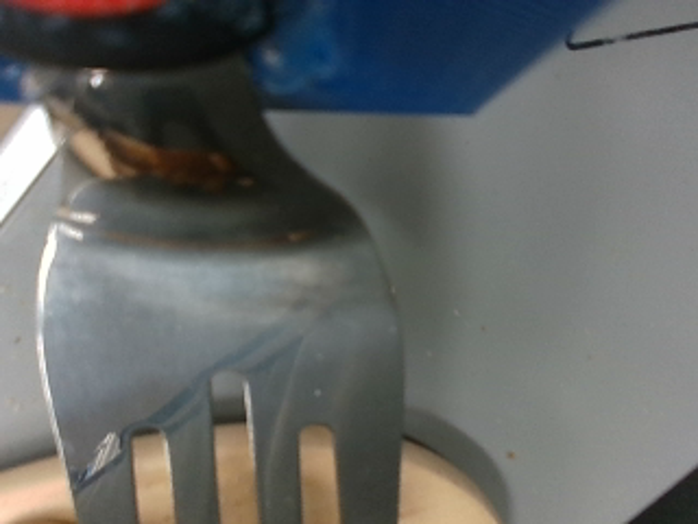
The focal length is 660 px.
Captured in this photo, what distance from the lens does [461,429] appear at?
16.7cm

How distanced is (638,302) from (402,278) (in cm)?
5.7

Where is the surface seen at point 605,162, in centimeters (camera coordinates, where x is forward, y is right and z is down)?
(14.1, 5.2, -2.0)

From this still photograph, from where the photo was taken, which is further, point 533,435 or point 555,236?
point 533,435

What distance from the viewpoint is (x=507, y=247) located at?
0.482 ft

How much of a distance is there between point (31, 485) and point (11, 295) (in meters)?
0.039

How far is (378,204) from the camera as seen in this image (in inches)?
5.48

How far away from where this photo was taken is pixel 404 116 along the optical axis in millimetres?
132

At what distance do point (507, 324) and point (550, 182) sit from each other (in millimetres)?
35

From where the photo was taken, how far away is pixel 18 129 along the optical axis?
0.126m

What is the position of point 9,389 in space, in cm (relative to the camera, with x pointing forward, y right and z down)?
(14.7, -7.6, 2.8)

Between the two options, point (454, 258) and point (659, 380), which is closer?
point (454, 258)

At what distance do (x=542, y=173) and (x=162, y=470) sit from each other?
3.92 inches

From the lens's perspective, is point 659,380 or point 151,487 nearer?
point 151,487

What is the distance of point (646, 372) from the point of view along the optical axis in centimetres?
16.6

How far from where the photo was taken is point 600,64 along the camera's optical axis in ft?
0.435

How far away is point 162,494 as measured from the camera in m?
0.139

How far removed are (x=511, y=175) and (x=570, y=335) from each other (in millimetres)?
44

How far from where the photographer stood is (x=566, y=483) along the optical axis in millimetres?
180

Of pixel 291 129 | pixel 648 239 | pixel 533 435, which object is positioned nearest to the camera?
pixel 291 129

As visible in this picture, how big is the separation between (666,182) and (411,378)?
7.2 cm

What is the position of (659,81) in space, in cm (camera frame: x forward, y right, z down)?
(13.6, 6.1, -3.6)

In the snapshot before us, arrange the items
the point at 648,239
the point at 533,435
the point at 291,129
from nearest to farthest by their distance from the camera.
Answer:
the point at 291,129 → the point at 648,239 → the point at 533,435
